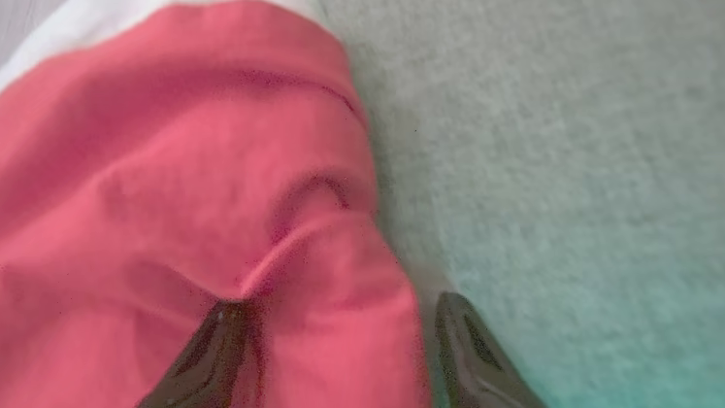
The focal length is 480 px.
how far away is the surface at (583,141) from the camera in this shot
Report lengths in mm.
Around 94 mm.
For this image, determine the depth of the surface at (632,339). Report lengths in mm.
77 mm from the camera.
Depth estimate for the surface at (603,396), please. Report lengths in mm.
Maybe 75 mm.
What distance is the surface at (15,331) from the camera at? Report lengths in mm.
I'd estimate 112 mm.
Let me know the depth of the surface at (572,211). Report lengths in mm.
Roughly 89 mm.
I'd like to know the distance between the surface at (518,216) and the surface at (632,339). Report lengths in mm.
About 29 mm, straight-line.
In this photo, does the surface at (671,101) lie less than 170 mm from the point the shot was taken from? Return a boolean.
True
